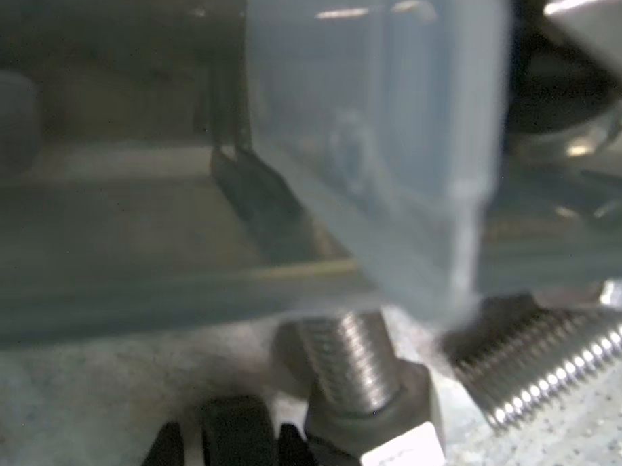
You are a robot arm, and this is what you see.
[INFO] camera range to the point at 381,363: 8.9 cm
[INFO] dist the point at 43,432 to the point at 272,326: 4.9 cm
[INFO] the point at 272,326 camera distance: 9.6 cm
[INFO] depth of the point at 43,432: 8.6 cm
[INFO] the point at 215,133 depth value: 7.7 cm
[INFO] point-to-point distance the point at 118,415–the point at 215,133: 5.7 cm
